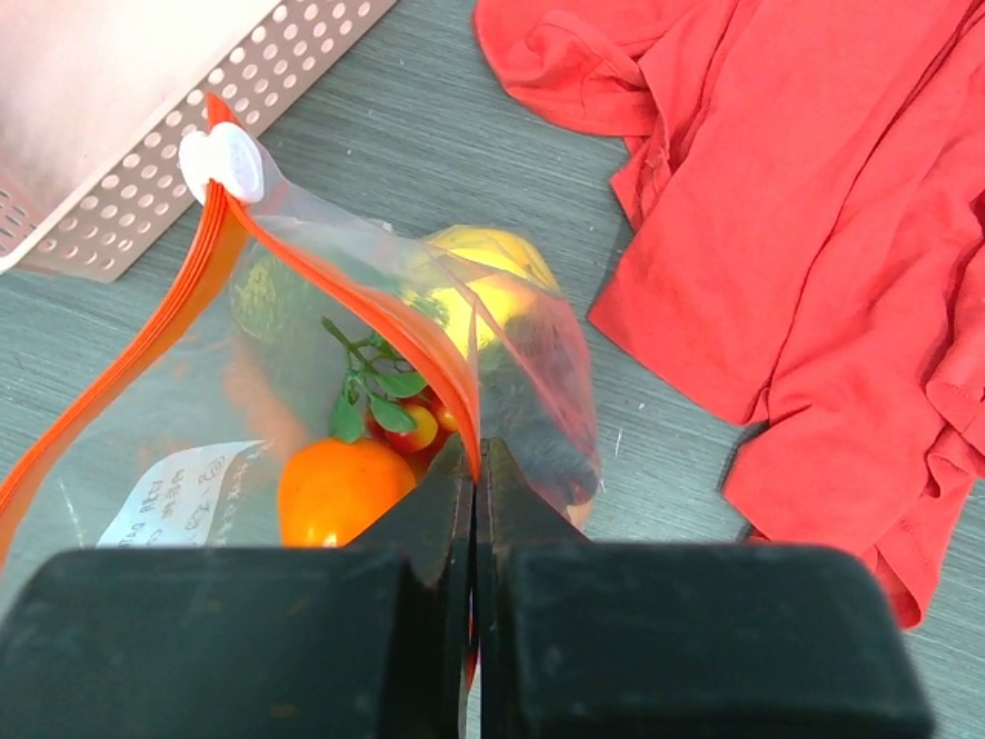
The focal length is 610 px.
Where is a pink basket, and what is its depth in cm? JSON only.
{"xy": [108, 80], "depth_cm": 37.0}
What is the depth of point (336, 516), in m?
0.247
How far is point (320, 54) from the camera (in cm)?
34.5
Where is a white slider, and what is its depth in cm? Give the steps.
Location: (223, 154)
Endpoints: (179, 163), (262, 163)
Apparent size = 262 − 179 = 83 px
Actual size ≈ 1.6 cm
Depth = focal length × actual size ÷ apparent size = 610 × 1.6 ÷ 83 = 11.8 cm
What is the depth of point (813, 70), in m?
0.314
